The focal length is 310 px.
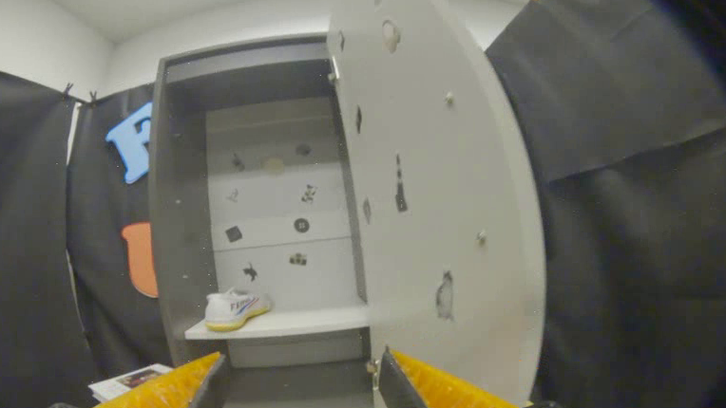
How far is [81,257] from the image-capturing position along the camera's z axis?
0.730 meters

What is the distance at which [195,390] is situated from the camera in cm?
9.0

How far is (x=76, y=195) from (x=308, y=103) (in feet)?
3.115

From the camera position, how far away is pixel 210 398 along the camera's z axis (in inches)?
3.68

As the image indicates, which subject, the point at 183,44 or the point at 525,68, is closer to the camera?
the point at 525,68

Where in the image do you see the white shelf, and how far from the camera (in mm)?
[300,324], 494 mm

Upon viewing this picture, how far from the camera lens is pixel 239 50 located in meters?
0.567

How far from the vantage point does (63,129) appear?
2.483 feet

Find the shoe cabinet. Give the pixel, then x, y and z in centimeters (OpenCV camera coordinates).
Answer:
(253, 204), at (-27.6, -0.2, 74.3)

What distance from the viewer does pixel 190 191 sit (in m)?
0.611

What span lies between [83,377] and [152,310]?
459mm

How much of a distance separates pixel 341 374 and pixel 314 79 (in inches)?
32.40

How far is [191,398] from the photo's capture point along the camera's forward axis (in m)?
0.083

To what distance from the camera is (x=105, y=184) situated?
85.1 centimetres

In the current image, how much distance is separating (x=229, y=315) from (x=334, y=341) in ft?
1.144

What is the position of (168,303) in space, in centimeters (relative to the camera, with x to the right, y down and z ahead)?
(-32.7, 19.2, 41.9)

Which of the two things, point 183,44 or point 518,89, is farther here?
point 183,44

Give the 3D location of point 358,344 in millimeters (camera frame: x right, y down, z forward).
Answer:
(3, 413, 714)

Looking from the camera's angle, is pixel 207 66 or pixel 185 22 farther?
pixel 185 22
